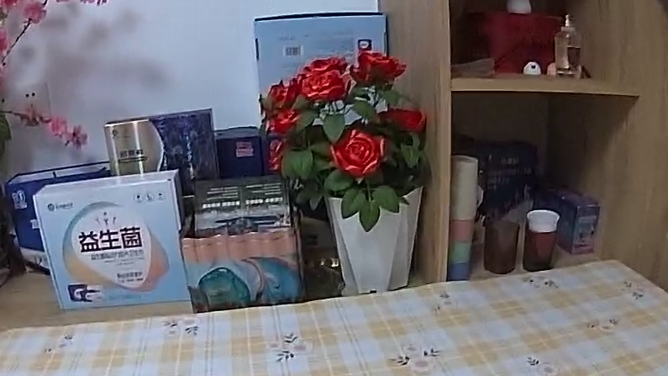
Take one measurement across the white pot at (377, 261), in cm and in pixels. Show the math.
Real span ≈ 13.7 cm
Edges: (337, 246), (414, 238)
Apparent span = √((414 − 337)² + (246 − 238)²) = 77 px
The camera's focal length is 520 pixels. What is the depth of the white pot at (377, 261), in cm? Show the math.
Depth = focal length × real span ÷ apparent span = 520 × 13.7 ÷ 77 = 92.5 cm
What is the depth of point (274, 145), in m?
1.017
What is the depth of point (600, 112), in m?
0.937
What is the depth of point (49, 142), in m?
1.103
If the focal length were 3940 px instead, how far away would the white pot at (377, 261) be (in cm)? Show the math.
Depth = focal length × real span ÷ apparent span = 3940 × 13.7 ÷ 77 = 701.0 cm
